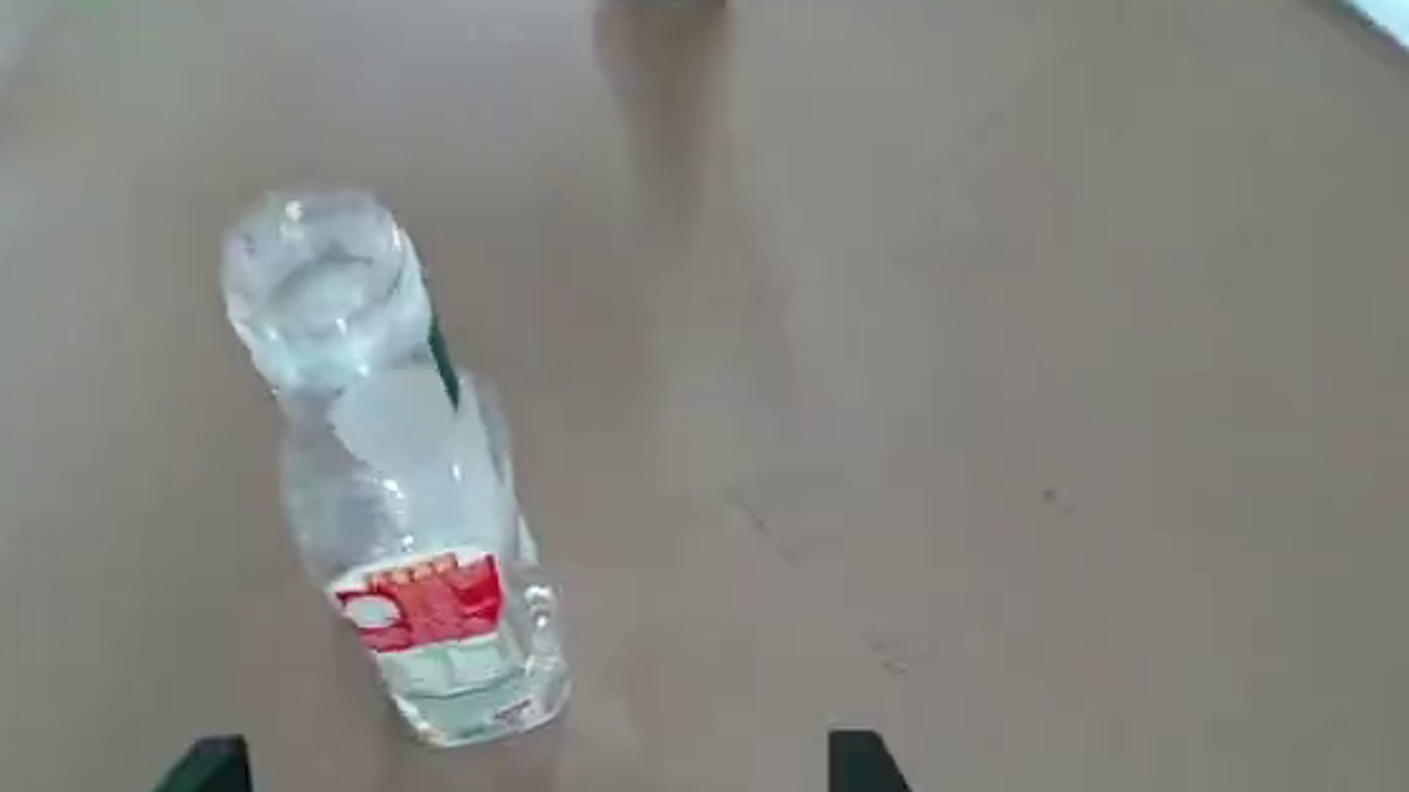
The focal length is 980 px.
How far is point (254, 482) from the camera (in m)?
0.416
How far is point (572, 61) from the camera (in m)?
0.616
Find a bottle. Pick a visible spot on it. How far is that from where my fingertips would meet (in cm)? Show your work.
Where the fingertips would meet: at (549, 737), depth: about 15.6 cm
Bottle: at (411, 530), depth: about 23.8 cm
Forward = object depth - fingertip depth = 23.8 - 15.6 = 8.2 cm
Right of the fingertips: about -3.8 cm
Down from the fingertips: about -2.2 cm
Straight-line distance = sqrt(forward^2 + right^2 + down^2) = sqrt(8.2^2 + (-3.8)^2 + (-2.2)^2) = 9.3 cm
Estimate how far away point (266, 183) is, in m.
0.560
